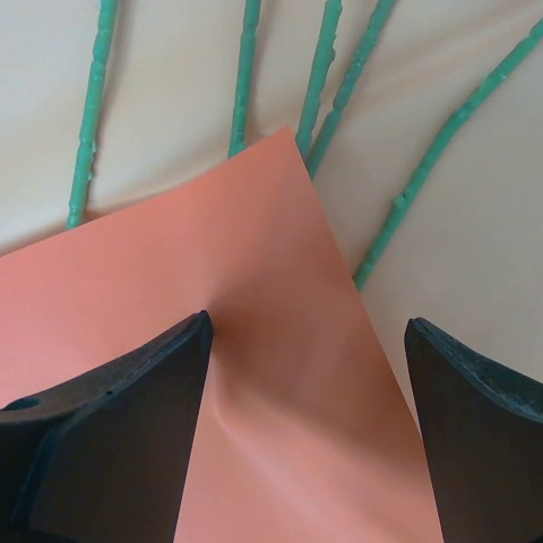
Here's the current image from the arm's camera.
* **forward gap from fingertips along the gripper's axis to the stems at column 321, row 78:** 6.0 cm
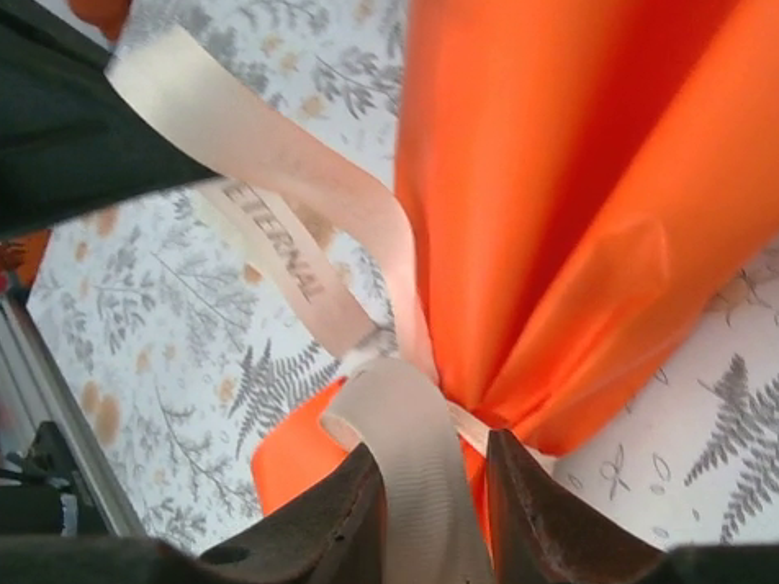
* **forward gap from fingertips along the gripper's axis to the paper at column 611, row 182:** 9.1 cm
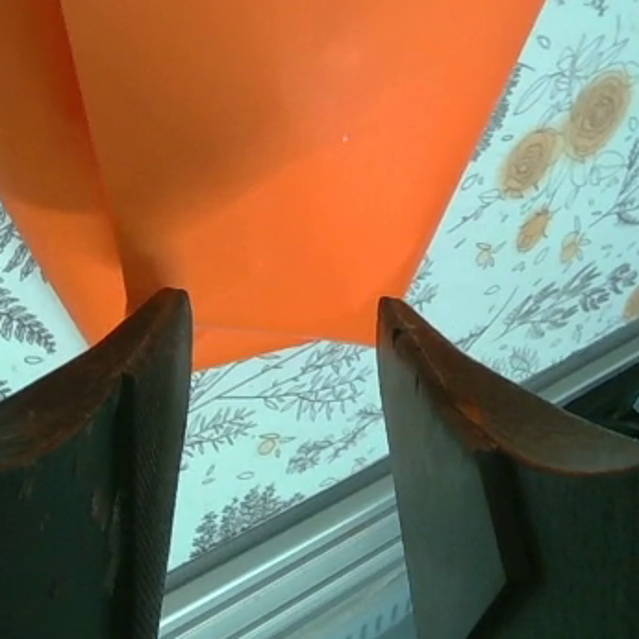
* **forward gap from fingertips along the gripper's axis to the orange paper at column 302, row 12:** 5.6 cm
